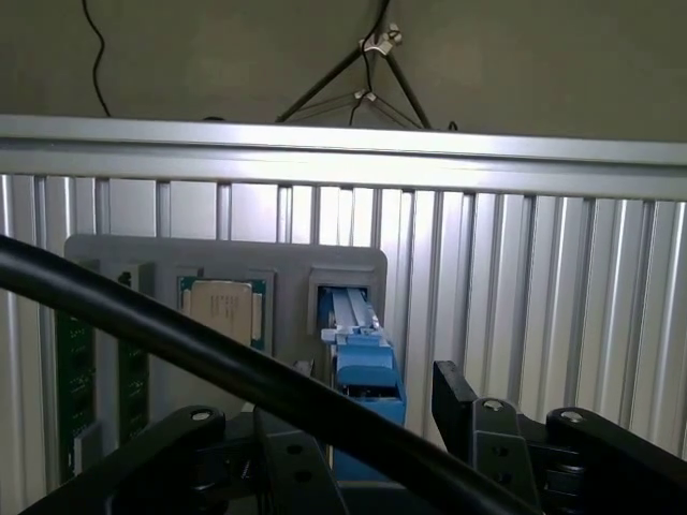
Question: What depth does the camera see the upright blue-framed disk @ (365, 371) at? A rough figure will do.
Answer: 4 in from the camera.

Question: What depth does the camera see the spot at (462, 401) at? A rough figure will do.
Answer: 4 in from the camera.

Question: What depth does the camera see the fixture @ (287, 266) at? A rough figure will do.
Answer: 11 in from the camera.

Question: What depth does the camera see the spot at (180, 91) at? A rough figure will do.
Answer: 42 in from the camera.

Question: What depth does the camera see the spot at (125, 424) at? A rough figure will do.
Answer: 10 in from the camera.

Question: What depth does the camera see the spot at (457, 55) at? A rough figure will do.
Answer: 43 in from the camera.

